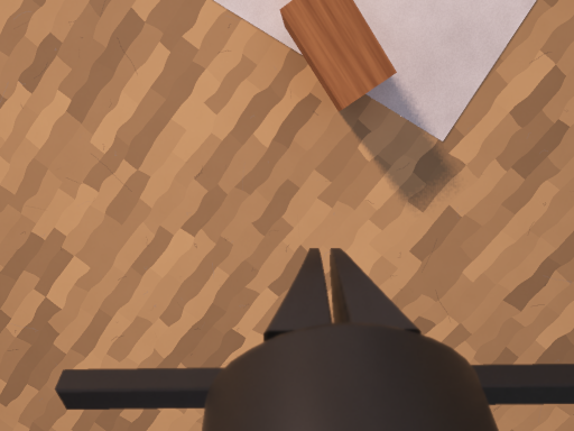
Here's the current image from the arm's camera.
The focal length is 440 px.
[INFO] nearest to cam (the surface at 85,186|the block at 338,47): The block at 338,47
[INFO] depth of the surface at 512,221: 23.8cm
[INFO] direct distance the block at 338,47–the surface at 172,232: 13.3cm
[INFO] measured depth of the surface at 85,84: 23.7cm
[INFO] the surface at 441,299 to the surface at 229,51 straight line: 17.7cm
[INFO] depth to the surface at 163,156: 24.2cm
[INFO] the surface at 441,299 distance from lens: 24.9cm
